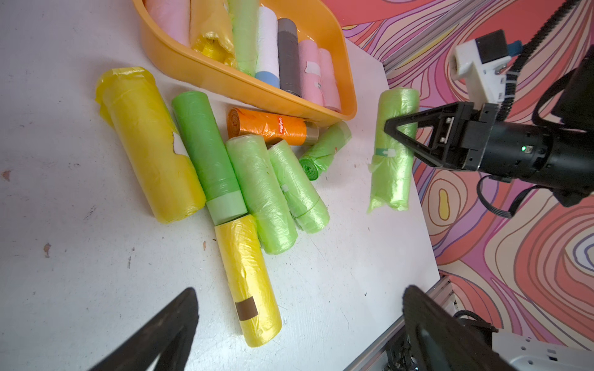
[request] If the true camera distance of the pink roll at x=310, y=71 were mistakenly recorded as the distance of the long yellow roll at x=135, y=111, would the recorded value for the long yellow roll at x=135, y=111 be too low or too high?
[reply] Too high
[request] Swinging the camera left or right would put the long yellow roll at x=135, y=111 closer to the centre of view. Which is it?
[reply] Left
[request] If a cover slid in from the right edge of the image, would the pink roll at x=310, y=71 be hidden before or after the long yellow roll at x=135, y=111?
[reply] Before
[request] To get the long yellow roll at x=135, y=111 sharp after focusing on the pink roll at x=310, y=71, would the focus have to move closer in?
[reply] Yes
